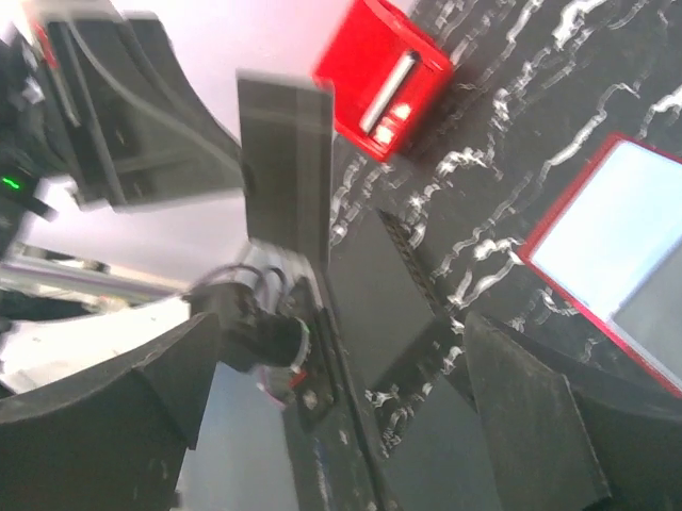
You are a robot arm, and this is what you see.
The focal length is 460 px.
Estimate depth: the bright red open-topped bin seen at 354,59.

56.8 cm

Estimate depth: the point at 26,378.

45.8 cm

Estimate depth: the point at 439,32.

51.7 cm

Estimate depth: the point at 618,291.

26.6 cm

Estimate depth: the point at 512,46.

41.2 cm

